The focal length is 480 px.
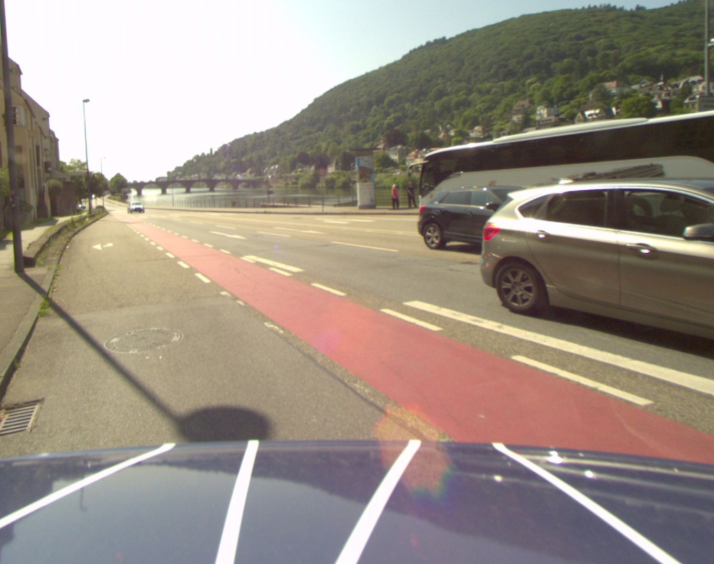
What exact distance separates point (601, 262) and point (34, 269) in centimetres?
1082

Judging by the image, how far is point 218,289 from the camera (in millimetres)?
8296

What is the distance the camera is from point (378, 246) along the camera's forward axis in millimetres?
14340

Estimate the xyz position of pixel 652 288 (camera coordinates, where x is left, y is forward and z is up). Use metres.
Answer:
(-2.53, 4.96, 0.00)

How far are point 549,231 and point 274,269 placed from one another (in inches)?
236

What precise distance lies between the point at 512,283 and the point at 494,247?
612mm

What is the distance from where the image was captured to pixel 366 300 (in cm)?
763

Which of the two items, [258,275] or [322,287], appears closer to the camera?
[322,287]

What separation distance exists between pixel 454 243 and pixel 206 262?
234 inches

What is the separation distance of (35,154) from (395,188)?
102ft

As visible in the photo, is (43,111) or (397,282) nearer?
(397,282)

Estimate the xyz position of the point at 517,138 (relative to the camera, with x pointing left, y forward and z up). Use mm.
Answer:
(-6301, 20404, 5884)

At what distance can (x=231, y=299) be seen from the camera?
754 cm

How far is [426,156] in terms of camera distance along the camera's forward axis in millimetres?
24174

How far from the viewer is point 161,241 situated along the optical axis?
54.7 feet

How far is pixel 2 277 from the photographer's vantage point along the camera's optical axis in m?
9.26

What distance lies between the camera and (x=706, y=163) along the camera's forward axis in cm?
1606

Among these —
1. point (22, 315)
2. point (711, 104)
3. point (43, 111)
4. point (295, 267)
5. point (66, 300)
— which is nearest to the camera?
point (22, 315)

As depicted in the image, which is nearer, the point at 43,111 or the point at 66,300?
the point at 66,300

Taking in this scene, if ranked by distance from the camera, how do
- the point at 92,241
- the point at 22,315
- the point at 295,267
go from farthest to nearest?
the point at 92,241 > the point at 295,267 > the point at 22,315

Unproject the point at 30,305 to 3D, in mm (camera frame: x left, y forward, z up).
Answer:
(5156, 6849, -443)

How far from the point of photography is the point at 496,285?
6408 millimetres

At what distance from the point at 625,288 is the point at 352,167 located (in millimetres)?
34933
